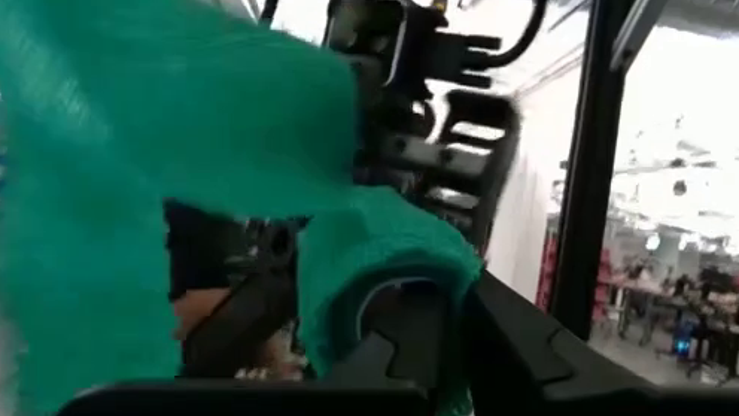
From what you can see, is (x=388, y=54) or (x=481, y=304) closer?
(x=481, y=304)

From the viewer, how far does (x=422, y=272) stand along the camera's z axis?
0.093m

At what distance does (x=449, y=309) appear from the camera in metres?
0.090

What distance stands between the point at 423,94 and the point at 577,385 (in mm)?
200

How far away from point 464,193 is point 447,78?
0.082 metres

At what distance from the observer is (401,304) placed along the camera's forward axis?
84mm

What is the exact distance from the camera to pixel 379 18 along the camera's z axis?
239 mm

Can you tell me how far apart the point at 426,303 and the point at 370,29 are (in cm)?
18.9

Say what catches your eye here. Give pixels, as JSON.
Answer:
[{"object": "cloth", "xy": [119, 158]}]

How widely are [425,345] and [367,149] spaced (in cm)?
14.1

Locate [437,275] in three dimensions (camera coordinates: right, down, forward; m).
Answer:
(0.013, 0.013, 0.094)

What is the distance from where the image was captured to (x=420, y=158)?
195 mm

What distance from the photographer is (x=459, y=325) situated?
0.092 metres

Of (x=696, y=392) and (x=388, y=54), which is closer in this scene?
(x=696, y=392)

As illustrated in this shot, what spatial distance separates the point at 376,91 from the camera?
22.7 cm

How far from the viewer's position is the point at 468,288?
0.298 ft

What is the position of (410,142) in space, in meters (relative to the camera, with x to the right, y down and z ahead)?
(0.017, -0.027, 0.201)

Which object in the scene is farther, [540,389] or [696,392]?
[540,389]
